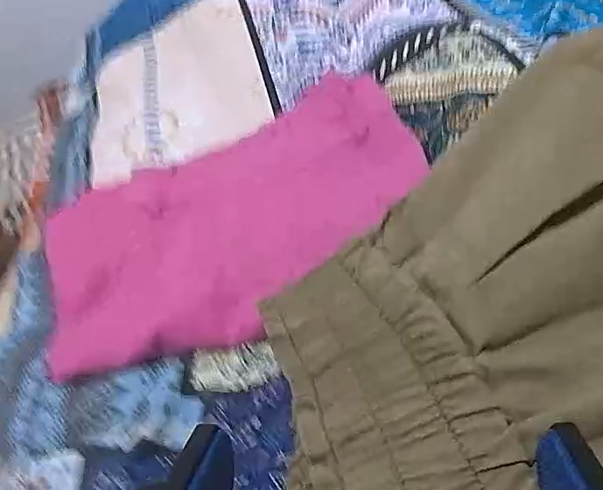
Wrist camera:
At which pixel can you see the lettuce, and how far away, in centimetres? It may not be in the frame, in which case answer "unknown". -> unknown
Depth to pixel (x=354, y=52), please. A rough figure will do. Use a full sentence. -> The camera is separated from pixel (x=354, y=52) by 40 cm.
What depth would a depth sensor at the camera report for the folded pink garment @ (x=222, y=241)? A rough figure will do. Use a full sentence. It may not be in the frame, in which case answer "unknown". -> As far as I can tell, the folded pink garment @ (x=222, y=241) is 32 cm from the camera.
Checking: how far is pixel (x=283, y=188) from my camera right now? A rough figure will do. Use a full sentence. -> The estimated depth of pixel (x=283, y=188) from the camera is 33 cm.
